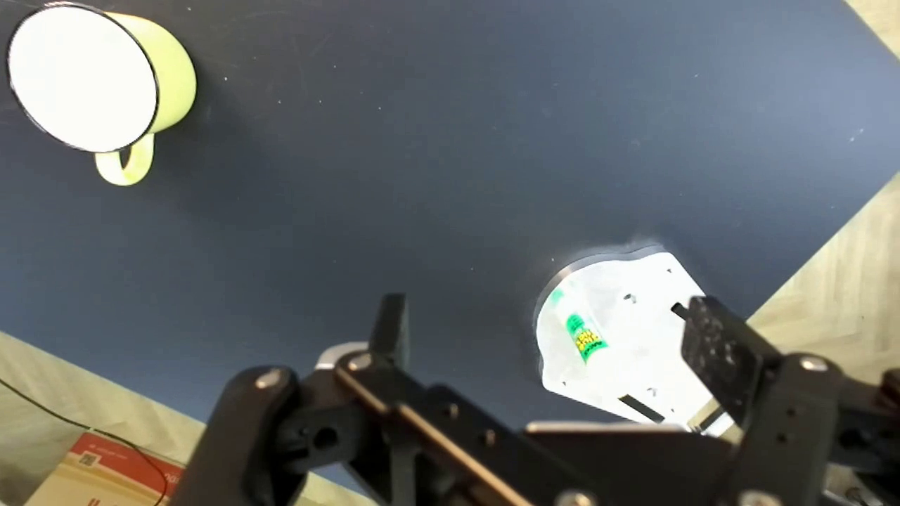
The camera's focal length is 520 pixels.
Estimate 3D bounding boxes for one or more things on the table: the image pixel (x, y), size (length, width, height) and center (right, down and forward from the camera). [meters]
1. yellow enamel mug: [103, 84], [0.106, 0.097, 0.088], [-0.242, -0.126, 0.389] m

